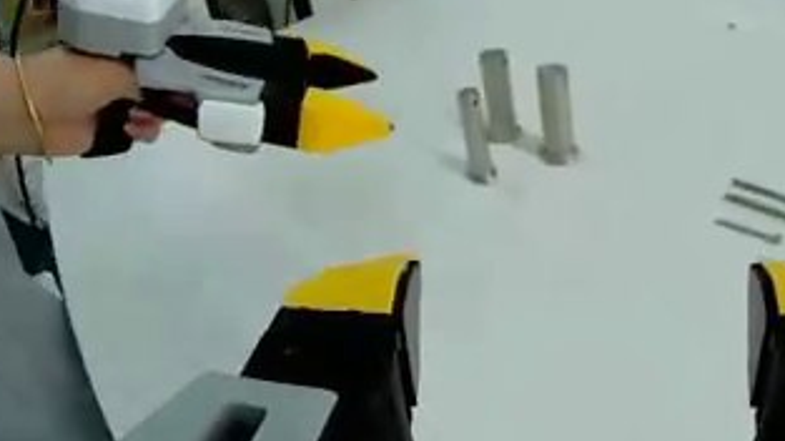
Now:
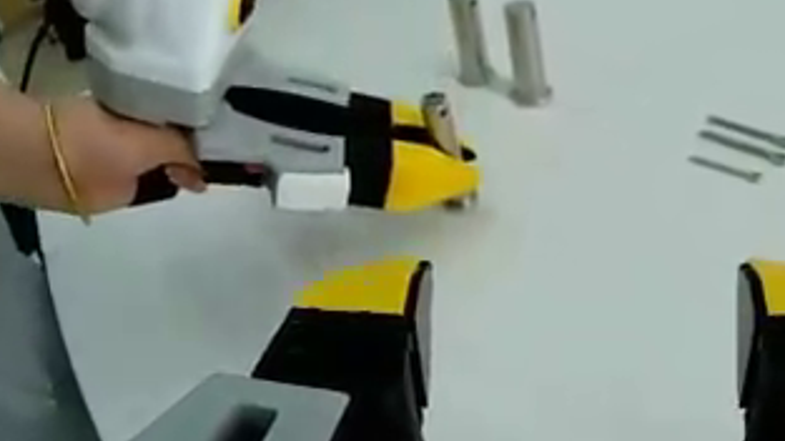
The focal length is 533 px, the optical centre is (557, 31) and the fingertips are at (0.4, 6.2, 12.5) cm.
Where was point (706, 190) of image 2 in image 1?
[729, 252]
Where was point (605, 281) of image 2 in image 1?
[634, 337]
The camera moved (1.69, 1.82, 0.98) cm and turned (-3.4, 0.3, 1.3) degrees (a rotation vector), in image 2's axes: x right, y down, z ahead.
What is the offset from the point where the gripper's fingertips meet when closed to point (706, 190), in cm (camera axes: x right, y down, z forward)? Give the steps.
Same point in image 1: (729, 252)
Lens distortion: too large to triangulate
Depth by eye: about 24.9 cm
Right of the camera: about 7.4 cm
Down from the camera: about 7.9 cm
From the fingertips = (right, down, depth) - fingertips = (7.4, 7.9, 24.9) - (0.4, 6.2, 12.5) = (7.0, 1.7, 12.4) cm
Between the fingers? no
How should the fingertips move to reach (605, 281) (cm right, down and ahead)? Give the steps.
Same point in image 1: (634, 337)
Lens distortion: too large to triangulate
Depth by eye: about 20.6 cm
Right of the camera: about 2.0 cm
Down from the camera: about 10.6 cm
From the fingertips = (right, down, depth) - fingertips = (2.0, 10.6, 20.6) - (0.4, 6.2, 12.5) = (1.6, 4.4, 8.1) cm
Between the fingers? no
